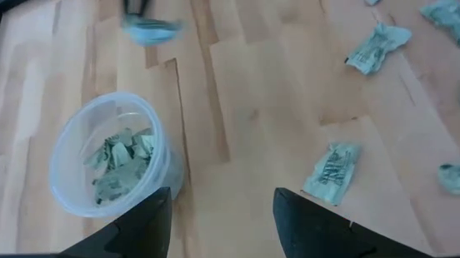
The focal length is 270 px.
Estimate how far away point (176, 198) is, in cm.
27.1
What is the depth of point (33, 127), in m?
0.383
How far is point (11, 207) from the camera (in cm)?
34.2
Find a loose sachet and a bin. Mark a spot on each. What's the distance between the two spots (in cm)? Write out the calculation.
Loose sachet: pixel (332, 170), depth ≈ 22.7 cm
Bin: pixel (110, 154), depth ≈ 24.6 cm
Difference across the image ≈ 19.4 cm
Depth difference = 24.6 − 22.7 = 1.9 cm
Straight-line distance = √(difference across the image² + depth difference²) = √(19.4² + 1.9²) = 19.5 cm
